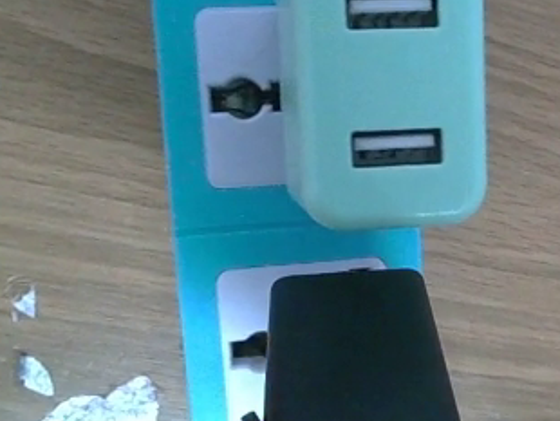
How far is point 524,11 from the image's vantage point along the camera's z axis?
166 mm

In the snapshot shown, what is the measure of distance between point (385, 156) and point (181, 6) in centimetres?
5.8

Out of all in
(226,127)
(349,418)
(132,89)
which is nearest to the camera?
(349,418)

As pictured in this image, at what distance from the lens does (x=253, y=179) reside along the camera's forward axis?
0.137 metres

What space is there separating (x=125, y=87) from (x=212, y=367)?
6.6 centimetres

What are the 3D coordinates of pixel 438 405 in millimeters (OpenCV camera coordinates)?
(20, 25, 89)

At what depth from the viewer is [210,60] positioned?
5.27 inches

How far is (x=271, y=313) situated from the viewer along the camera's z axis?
4.27 inches

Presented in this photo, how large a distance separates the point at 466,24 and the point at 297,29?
2.2 cm

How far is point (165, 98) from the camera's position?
0.442 ft

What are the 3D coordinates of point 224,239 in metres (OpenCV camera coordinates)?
(-0.010, 0.006, 0.138)

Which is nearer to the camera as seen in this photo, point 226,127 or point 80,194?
point 226,127

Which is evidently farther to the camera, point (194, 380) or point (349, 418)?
point (194, 380)

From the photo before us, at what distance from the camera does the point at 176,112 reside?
0.135 metres

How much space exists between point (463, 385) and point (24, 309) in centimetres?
10.7

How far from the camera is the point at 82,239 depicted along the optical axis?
168mm

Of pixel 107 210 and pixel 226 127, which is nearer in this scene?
pixel 226 127

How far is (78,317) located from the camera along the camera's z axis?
170 millimetres

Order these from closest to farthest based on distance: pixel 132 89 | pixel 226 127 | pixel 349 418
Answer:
pixel 349 418 → pixel 226 127 → pixel 132 89

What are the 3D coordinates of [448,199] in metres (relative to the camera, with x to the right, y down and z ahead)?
(0.023, -0.001, 0.094)

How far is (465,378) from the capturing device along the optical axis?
17.6 centimetres

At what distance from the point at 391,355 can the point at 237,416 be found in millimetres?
55
